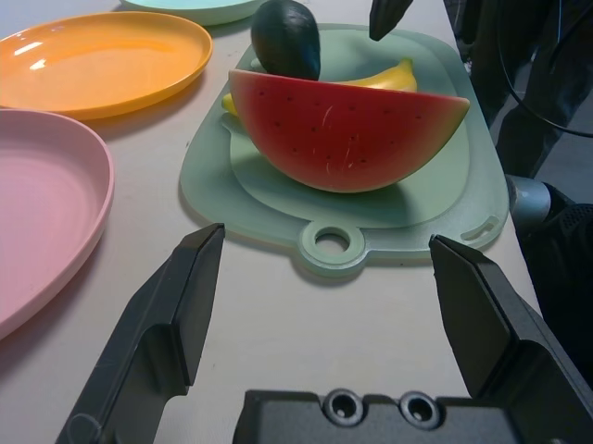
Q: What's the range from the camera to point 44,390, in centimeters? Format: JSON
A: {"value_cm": 15.8}
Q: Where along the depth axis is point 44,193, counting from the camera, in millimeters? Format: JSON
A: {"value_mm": 235}
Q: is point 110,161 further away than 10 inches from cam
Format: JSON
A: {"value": false}
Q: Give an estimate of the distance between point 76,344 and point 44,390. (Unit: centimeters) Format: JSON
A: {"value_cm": 2.2}
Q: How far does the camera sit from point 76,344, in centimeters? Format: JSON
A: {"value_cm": 17.2}
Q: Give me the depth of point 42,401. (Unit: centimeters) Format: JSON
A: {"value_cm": 15.5}
